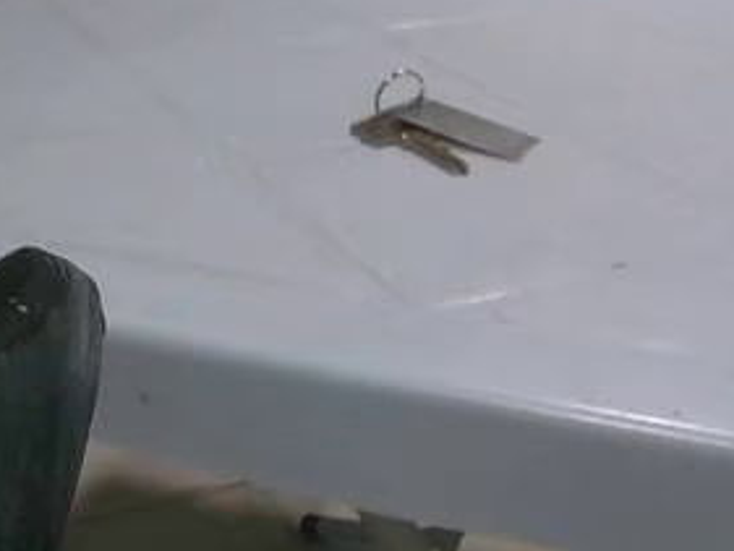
**Question:** From where this photo was taken, how far away is the keys seen at (437, 129)? A rough figure will do.
**Answer:** 37cm

**Question:** Using depth, how far is point (636, 549) from the keys seen at (437, 129)? A rough figure will do.
**Answer:** 18cm

**Question:** please estimate depth for point (108, 32)
A rough figure will do.
**Answer:** 47cm

**Question:** How far back from point (636, 549) is point (437, 137) along the optical axis? A rough figure will do.
**Answer:** 13cm

**Question:** the camera and point (424, 429) less than 50cm apart? Write 1 for yes and 0 for no.
**Answer:** 1

**Question:** What's the z-distance of point (706, 549) from the camera? A rough figure will do.
**Answer:** 23cm

**Question:** does the camera sit more than 10cm from point (309, 450)
Write 1 for yes and 0 for no.
**Answer:** 1

